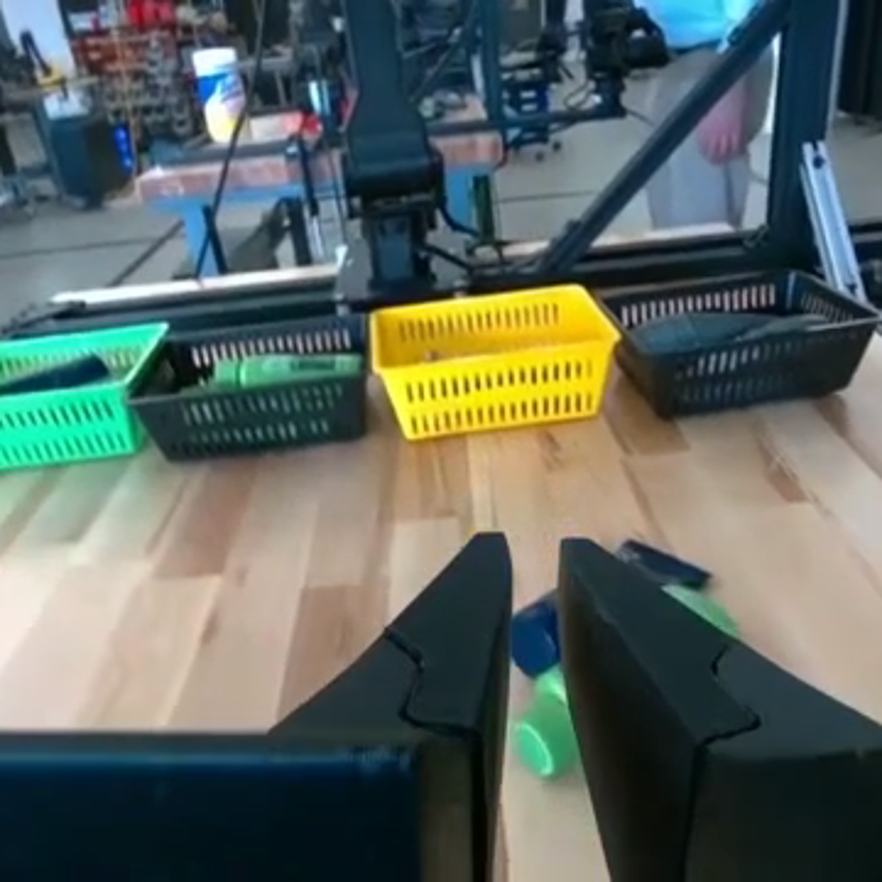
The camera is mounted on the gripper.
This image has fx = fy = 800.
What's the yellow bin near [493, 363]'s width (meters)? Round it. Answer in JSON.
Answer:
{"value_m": 0.14}
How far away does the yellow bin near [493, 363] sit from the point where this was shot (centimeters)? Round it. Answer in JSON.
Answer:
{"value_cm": 48}
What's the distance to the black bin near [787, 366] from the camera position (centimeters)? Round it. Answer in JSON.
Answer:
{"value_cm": 50}
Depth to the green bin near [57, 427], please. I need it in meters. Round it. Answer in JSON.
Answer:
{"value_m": 0.51}
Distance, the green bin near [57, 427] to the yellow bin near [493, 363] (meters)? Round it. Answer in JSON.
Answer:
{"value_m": 0.29}
